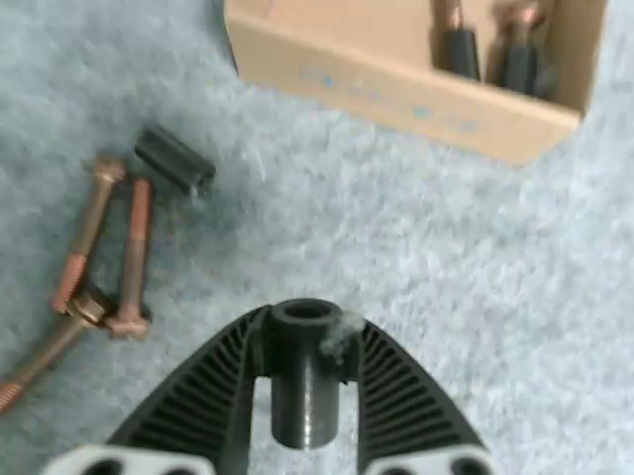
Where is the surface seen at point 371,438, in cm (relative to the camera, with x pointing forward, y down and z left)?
(8.3, 3.7, -0.8)

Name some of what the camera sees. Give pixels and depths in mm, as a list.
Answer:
- upright black sleeve [302,381]: 108 mm
- cardboard box [397,91]: 197 mm
- bolts [134,254]: 204 mm

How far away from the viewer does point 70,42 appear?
0.228m

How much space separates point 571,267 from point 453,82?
0.112m

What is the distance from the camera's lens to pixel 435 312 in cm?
21.5

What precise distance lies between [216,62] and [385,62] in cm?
9.7

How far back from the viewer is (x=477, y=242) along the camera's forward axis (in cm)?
22.2

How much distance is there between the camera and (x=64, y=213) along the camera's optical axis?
212 millimetres

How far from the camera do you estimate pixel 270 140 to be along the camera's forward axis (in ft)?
0.737

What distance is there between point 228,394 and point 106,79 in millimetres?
196

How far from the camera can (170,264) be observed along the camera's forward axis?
21.0 centimetres

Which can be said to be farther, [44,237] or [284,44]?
[44,237]

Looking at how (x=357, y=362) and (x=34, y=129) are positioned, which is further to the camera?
(x=34, y=129)

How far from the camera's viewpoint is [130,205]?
0.705 feet

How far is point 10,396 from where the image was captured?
0.191 metres

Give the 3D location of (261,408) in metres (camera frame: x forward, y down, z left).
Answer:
(0.201, 0.076, 0.030)

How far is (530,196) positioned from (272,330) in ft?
0.562

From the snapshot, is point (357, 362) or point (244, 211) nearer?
point (357, 362)
